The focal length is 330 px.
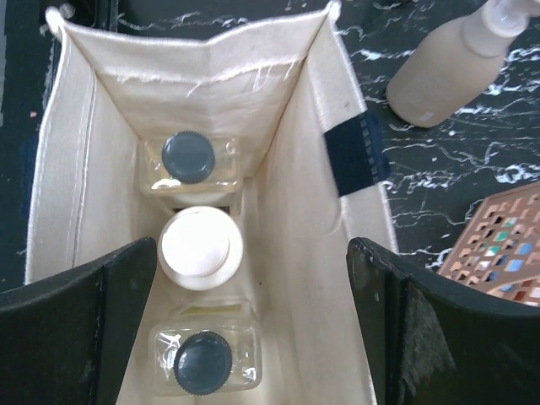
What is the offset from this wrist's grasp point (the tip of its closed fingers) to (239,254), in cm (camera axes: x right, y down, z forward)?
(-1.7, 2.2, 11.4)

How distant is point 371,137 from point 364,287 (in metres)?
0.078

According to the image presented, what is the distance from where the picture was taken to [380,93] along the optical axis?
1.484 ft

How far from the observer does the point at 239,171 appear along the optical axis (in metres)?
0.248

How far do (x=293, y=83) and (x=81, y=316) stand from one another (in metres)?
0.176

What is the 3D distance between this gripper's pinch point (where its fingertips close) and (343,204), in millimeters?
59

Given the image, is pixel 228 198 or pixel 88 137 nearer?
pixel 88 137

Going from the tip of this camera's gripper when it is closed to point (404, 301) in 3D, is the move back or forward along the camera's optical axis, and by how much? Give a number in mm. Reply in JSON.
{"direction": "back", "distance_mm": 57}

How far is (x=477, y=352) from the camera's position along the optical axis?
6.2cm

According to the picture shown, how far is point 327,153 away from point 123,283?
0.411 ft

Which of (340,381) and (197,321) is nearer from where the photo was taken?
(340,381)

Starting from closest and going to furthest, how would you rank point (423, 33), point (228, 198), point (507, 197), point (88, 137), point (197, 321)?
point (88, 137) → point (197, 321) → point (228, 198) → point (507, 197) → point (423, 33)

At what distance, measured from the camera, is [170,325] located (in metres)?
0.223

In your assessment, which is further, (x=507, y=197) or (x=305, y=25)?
(x=507, y=197)

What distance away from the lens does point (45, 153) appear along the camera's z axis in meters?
0.141

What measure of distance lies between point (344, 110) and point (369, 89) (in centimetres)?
30.9

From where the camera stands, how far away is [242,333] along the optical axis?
0.226 m

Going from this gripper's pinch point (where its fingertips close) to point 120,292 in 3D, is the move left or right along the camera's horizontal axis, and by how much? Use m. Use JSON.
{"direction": "left", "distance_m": 0.042}

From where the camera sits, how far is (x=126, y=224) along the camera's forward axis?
0.223 meters

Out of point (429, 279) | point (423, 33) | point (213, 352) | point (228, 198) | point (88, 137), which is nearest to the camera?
point (429, 279)

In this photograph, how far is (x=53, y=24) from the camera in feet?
0.479

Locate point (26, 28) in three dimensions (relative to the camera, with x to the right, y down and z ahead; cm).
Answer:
(-31.2, -22.7, 42.0)

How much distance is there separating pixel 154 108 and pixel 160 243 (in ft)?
0.314

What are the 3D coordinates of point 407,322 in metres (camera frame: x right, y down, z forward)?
(0.038, 0.032, 0.091)

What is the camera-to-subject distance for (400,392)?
9.6cm

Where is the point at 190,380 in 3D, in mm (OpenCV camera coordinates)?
(-48, 104, 196)

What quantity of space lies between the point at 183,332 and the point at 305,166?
13.6 cm
